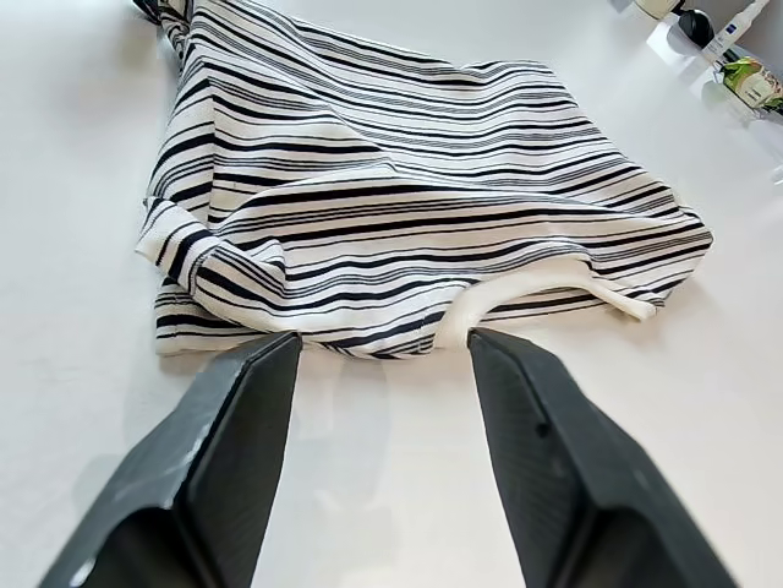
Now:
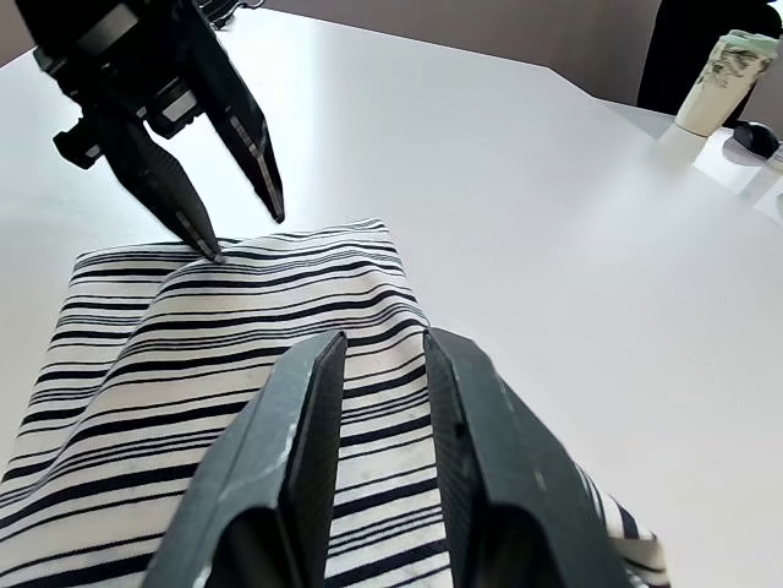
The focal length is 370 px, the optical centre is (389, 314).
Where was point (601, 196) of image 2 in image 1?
[579, 61]
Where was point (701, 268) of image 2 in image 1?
[648, 129]
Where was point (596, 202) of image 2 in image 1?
[576, 66]
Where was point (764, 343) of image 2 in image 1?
[683, 184]
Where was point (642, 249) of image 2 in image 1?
[609, 109]
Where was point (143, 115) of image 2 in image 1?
out of view
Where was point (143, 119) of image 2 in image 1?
out of view
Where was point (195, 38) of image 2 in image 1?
out of view
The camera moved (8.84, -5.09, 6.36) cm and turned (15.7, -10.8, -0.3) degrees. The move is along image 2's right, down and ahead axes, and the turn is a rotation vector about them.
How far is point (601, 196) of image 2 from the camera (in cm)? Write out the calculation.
Match in image 1: (579, 61)
Lens distortion: small
Without the rotation = (579, 61) rotated by (-15.7, 10.8, 0.3) degrees = (643, 171)
Disparity in x = 643 - 601 = 42 px
Pixels from centre = 643 - 389 = 254 px
Depth = (focal length × move right - pixels from centre × move ahead) / disparity = (370 × 8.84 - 254 × 6.36) / 42 = (3270.8 - 1615.44) / 42 = 1655.36 / 42 = 39.4 cm
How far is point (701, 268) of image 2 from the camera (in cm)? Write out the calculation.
Match in image 1: (648, 129)
Lens distortion: small
Without the rotation = (648, 129) rotated by (-15.7, 10.8, 0.3) degrees = (735, 226)
Disparity in y = 226 - 268 = -42 px
Pixels from centre = 226 - 314 = -88 px
Depth = (focal length × move down - pixels from centre × move ahead) / disparity = (370 × (-5.09) - (-88) × 6.36) / (-42) = (-1883.3 - (-559.68)) / (-42) = -1323.62 / (-42) = 31.5 cm
